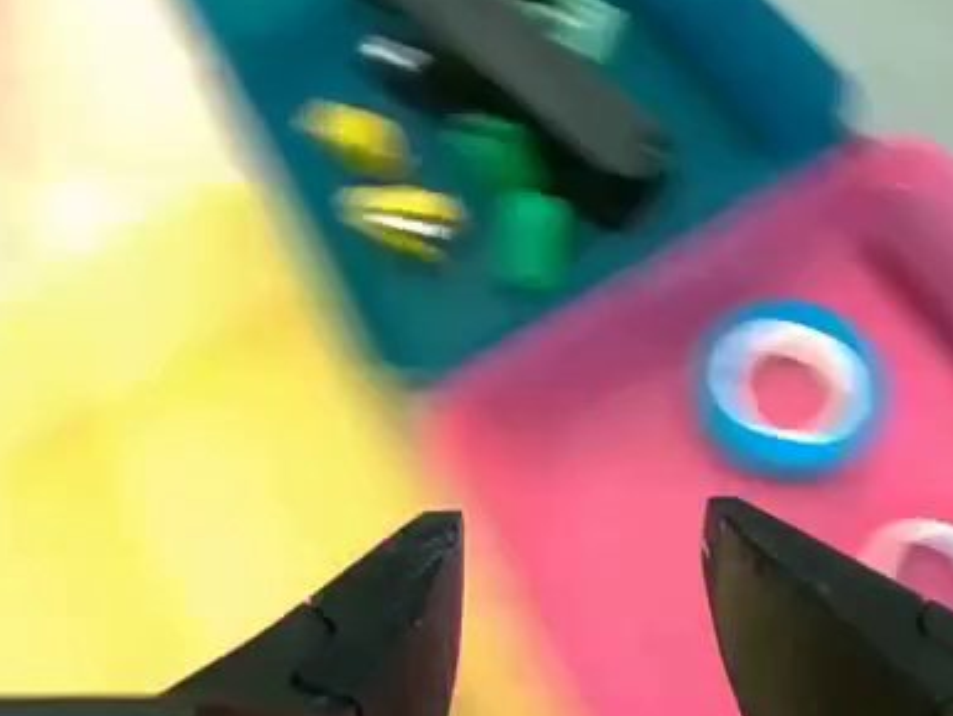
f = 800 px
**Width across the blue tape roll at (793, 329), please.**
6.0 centimetres

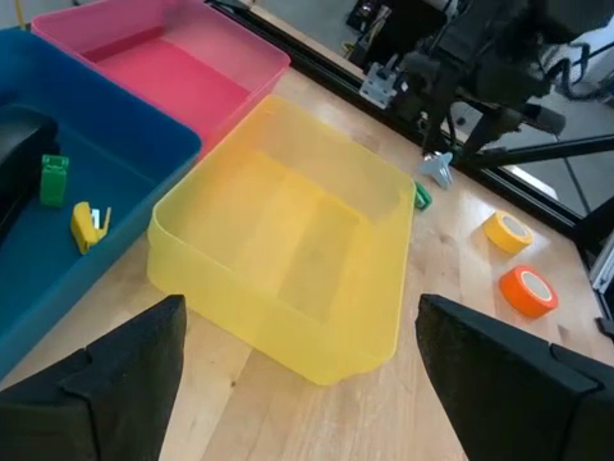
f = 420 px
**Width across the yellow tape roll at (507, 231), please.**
6.0 centimetres

